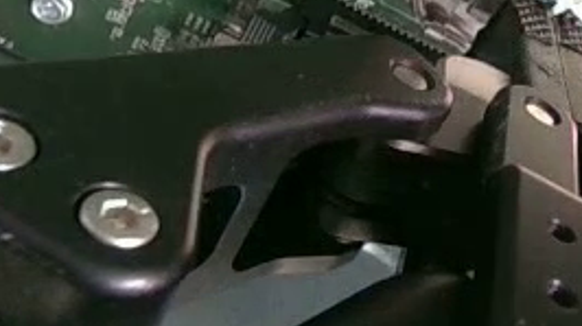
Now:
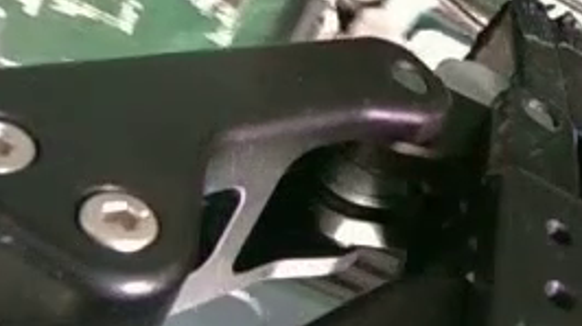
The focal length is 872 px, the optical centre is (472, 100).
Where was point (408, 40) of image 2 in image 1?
out of view
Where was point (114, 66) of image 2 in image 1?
on the gripper
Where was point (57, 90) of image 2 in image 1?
on the gripper
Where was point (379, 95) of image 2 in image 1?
on the gripper
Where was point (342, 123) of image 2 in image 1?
on the gripper
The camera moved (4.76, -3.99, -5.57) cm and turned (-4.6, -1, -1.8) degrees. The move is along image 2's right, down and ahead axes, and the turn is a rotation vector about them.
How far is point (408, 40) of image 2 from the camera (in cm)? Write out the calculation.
In image 1: out of view, so can't triangulate
Estimated depth ≈ 19.2 cm
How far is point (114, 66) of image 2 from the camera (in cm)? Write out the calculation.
In image 1: it moves with the camera, so can't triangulate
Estimated depth ≈ 8.5 cm
